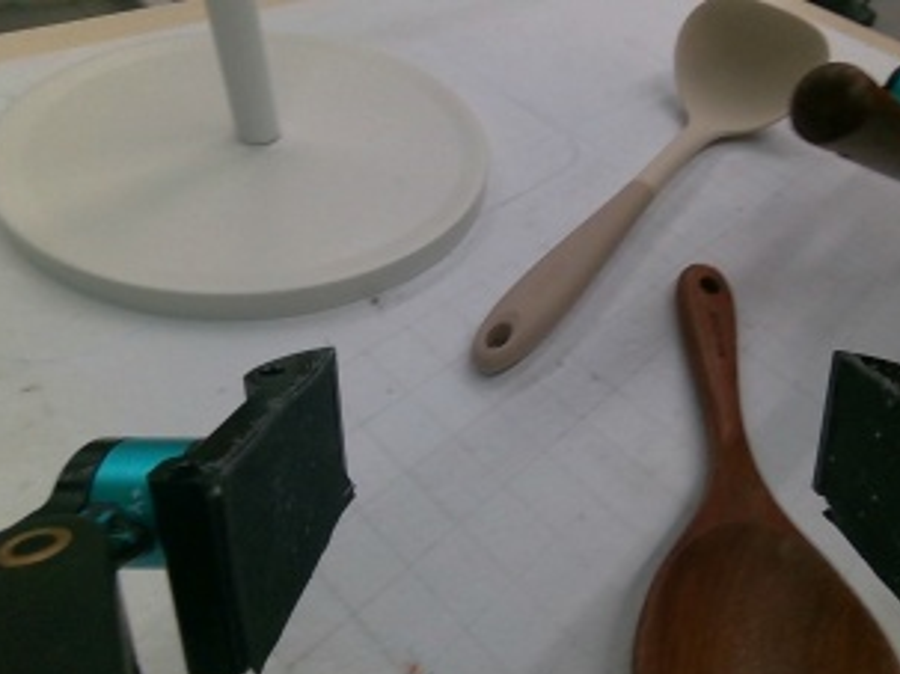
Prompt: To drag the tan handle located at (542, 298) away from the brown-handled utensil located at (850, 120), should I pull it leftward in the picture?
[A] no
[B] yes
Response: [B]

Prompt: If we want the tan handle located at (542, 298) and the brown-handled utensil located at (850, 120) less likely to touch, which way should the tan handle located at (542, 298) be nudged sideways in the picture, right or left?
[A] right
[B] left
Response: [B]

Prompt: If you convert top-origin pixel y to y-up coordinates using y' = height - y, which has the larger y', the brown-handled utensil located at (850, 120) or the tan handle located at (542, 298)?
[A] the brown-handled utensil
[B] the tan handle
Response: [A]

Prompt: In OpenGL-style texture coordinates with v = 0 at the bottom of the image, which has the smaller v, the tan handle located at (542, 298) or the dark wooden spoon located at (758, 639)?
[A] the dark wooden spoon
[B] the tan handle
Response: [A]

Prompt: Would shoving the dark wooden spoon located at (758, 639) rightward bring it closer to the middle of the picture?
[A] no
[B] yes
Response: [A]

